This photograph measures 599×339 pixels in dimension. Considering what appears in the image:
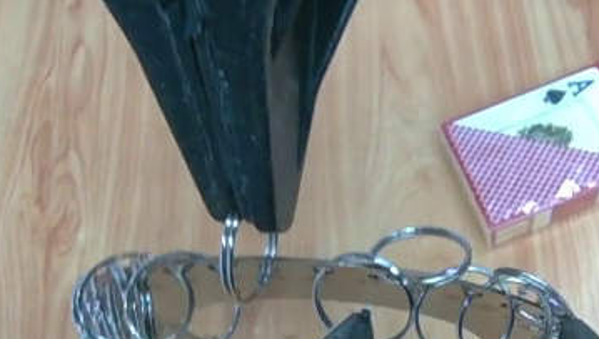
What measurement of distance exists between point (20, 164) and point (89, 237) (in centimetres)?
6.4

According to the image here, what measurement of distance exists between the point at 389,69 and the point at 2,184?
21.7 cm

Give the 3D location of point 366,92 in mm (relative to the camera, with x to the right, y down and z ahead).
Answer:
(38, -42, 405)

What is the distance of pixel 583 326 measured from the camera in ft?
0.427

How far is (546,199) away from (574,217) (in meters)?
0.025

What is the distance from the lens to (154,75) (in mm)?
122

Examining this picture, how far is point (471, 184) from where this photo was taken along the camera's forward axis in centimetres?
34.3

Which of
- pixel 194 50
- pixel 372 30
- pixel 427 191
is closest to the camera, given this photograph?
pixel 194 50

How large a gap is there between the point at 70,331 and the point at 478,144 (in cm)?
22.1

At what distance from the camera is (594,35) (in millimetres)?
387

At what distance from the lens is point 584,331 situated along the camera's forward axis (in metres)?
0.126

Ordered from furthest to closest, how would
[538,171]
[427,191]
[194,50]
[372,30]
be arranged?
[372,30], [427,191], [538,171], [194,50]

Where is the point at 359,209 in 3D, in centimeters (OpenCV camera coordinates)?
(3.1, 2.1, 37.4)

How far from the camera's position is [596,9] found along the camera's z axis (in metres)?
0.395

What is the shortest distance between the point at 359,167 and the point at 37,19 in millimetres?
223

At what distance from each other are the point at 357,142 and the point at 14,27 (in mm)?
225

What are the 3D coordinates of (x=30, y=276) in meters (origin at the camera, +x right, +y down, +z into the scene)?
(-0.132, 0.056, 0.403)

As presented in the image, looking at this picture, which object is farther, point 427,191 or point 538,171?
point 427,191

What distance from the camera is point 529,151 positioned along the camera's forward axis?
0.342 meters

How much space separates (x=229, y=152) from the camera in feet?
0.412

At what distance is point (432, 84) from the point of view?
15.66 inches
